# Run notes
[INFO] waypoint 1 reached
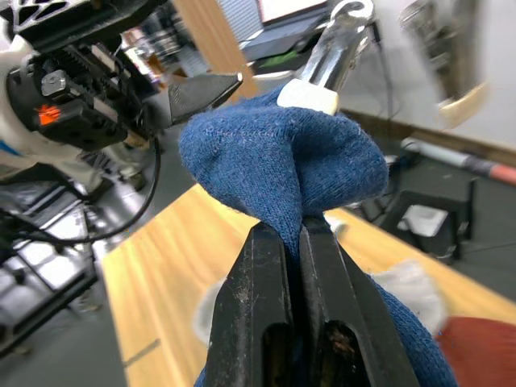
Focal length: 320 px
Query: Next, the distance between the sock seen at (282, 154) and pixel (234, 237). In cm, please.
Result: The sock seen at (282, 154) and pixel (234, 237) sit about 35.5 cm from each other.
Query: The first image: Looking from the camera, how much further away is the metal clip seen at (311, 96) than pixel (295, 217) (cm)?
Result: Behind pixel (295, 217), at a greater camera distance, sits the metal clip seen at (311, 96), by 2.9 cm.
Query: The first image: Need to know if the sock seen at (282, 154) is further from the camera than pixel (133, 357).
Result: No
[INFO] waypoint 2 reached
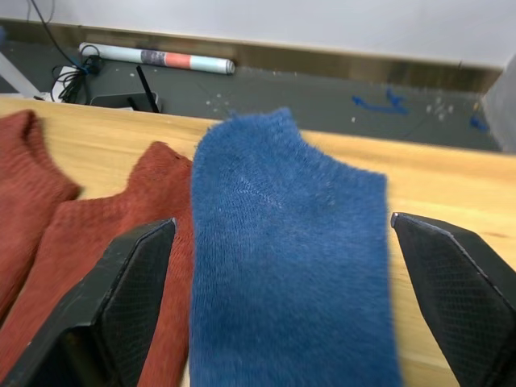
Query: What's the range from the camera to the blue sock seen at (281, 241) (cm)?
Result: The z-distance from the camera to the blue sock seen at (281, 241) is 14.5 cm.
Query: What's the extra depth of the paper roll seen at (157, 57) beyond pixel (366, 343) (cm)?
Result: Compared with pixel (366, 343), the paper roll seen at (157, 57) is farther from the lens by 95.2 cm.
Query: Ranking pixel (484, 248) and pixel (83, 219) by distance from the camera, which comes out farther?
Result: Of the pair pixel (484, 248) and pixel (83, 219), the one farther out is pixel (83, 219).
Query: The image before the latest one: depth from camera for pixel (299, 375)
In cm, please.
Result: Looking through the camera, pixel (299, 375) is about 6.3 cm away.
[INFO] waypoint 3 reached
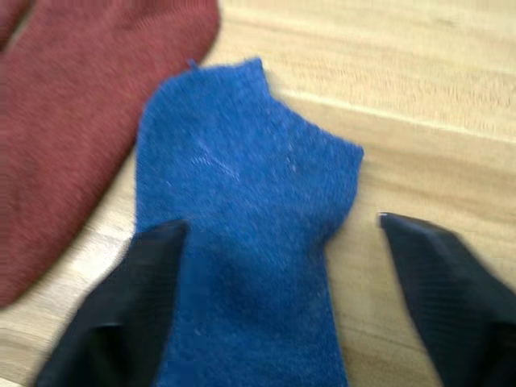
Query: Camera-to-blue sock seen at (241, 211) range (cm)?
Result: Relative to the camera, the blue sock seen at (241, 211) sits at a depth of 11.5 cm.
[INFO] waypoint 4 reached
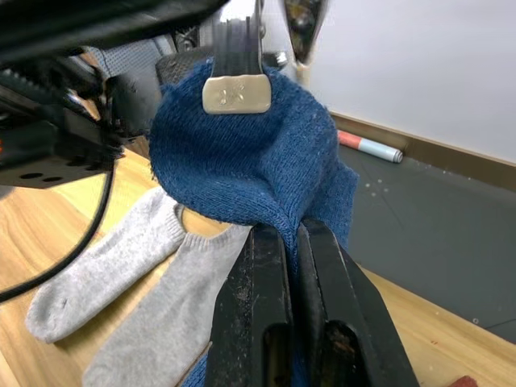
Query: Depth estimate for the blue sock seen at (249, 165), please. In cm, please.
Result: As far as I can tell, the blue sock seen at (249, 165) is 11.4 cm from the camera.
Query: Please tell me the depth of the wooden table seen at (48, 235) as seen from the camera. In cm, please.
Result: Looking through the camera, the wooden table seen at (48, 235) is about 39.0 cm away.
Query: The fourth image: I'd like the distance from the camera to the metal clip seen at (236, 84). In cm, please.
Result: The photo places the metal clip seen at (236, 84) at a depth of 10.4 cm.
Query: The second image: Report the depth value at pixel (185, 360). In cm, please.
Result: The depth at pixel (185, 360) is 13.1 cm.
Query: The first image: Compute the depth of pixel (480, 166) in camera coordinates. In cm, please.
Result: Measured from the camera, pixel (480, 166) is 105.0 cm away.
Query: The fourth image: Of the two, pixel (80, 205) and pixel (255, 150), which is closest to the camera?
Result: Looking at pixel (80, 205) and pixel (255, 150), what sits nearer the lens is pixel (255, 150).
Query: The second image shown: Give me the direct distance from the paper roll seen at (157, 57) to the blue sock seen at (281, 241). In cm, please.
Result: A straight line from the paper roll seen at (157, 57) to the blue sock seen at (281, 241) would be 110.8 cm long.
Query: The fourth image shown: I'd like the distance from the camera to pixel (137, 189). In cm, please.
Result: The distance from the camera to pixel (137, 189) is 39.7 cm.
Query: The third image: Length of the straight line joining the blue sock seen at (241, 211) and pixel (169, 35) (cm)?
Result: A straight line from the blue sock seen at (241, 211) to pixel (169, 35) would be 11.3 cm long.
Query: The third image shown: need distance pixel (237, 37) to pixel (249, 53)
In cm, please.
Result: distance from pixel (237, 37) to pixel (249, 53) is roughly 1.3 cm
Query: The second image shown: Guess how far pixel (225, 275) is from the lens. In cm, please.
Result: The camera sees pixel (225, 275) at a depth of 14.1 cm.
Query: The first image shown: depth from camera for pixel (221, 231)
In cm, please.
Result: The camera sees pixel (221, 231) at a depth of 46.0 cm.
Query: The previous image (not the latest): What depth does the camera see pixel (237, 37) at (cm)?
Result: As far as I can tell, pixel (237, 37) is 16.5 cm from the camera.
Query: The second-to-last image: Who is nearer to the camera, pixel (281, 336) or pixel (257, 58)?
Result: Between pixel (281, 336) and pixel (257, 58), the one closer to the camera is pixel (281, 336).
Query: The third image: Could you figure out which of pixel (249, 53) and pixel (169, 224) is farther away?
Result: Of pixel (249, 53) and pixel (169, 224), the one sitting further away is pixel (249, 53).
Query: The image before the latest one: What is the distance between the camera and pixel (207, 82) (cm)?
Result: Pixel (207, 82) lies at roughly 14.3 cm from the camera.
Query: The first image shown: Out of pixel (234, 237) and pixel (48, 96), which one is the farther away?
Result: Seen from the camera, of pixel (234, 237) and pixel (48, 96) the further one is pixel (234, 237).
